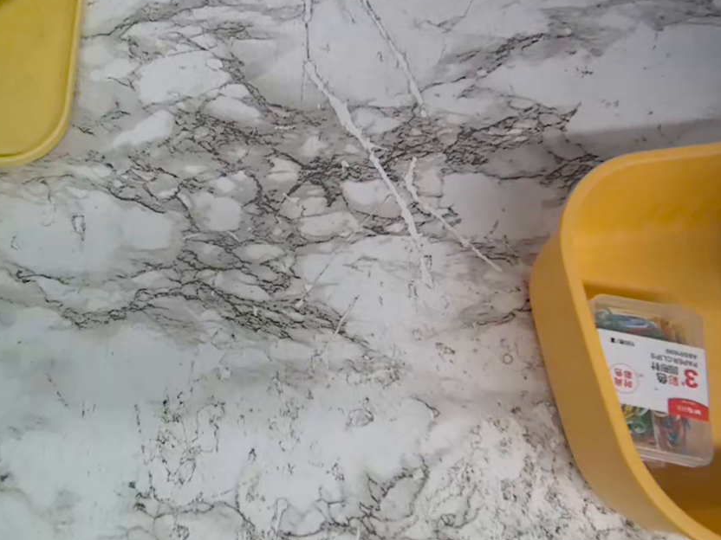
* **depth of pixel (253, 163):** 0.33 m
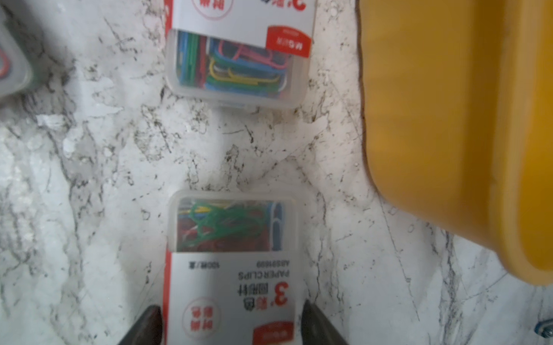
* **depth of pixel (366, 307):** 0.18 m
